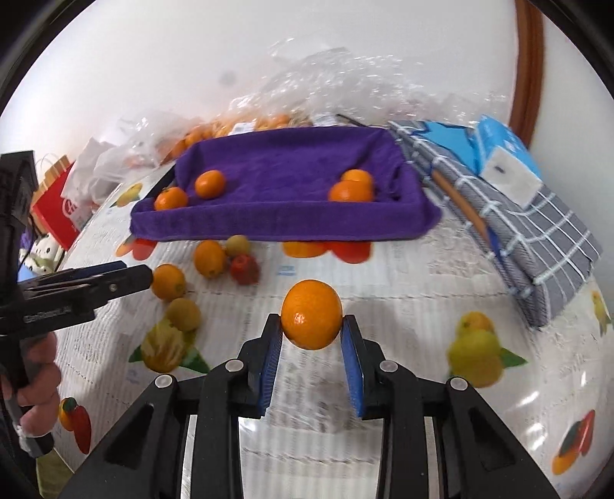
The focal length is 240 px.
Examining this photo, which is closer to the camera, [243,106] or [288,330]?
[288,330]

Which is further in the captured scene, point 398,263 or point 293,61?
point 293,61

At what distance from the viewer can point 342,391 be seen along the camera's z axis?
13.3cm

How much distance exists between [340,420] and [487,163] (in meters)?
0.310

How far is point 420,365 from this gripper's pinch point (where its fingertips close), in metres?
0.082

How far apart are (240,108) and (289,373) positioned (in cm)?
49.9

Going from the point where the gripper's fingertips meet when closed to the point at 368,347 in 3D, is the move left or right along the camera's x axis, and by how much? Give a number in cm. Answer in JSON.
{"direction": "right", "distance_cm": 2.1}

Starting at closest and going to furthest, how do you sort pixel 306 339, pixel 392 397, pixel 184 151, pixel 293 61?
pixel 392 397, pixel 306 339, pixel 293 61, pixel 184 151

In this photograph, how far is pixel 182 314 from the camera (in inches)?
6.33

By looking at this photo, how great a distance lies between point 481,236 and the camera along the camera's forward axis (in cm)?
19.0

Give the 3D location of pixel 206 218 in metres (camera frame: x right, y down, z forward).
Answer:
(-0.104, -0.043, 0.215)

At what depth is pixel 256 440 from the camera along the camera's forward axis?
114 millimetres

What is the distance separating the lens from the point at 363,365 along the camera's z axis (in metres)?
0.073

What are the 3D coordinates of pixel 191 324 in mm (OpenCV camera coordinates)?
(-94, 49, 164)

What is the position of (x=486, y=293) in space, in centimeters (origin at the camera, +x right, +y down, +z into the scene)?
(15.5, 2.8, 16.6)

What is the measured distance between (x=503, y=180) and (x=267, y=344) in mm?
318

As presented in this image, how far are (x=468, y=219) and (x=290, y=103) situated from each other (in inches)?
15.16

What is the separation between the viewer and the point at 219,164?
343mm

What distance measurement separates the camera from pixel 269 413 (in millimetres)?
126

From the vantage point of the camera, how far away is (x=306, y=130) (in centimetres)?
33.0

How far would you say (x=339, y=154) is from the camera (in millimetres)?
312

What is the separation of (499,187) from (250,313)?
32.3 cm

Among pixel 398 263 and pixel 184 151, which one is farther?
pixel 184 151

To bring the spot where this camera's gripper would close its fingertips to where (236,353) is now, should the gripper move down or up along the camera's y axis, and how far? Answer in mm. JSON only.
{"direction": "down", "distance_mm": 29}

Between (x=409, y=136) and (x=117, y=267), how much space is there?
36.6cm

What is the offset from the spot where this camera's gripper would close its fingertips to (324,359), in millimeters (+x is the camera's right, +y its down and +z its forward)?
(8, 29, 20)

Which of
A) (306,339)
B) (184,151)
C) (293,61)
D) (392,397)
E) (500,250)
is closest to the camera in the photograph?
(392,397)
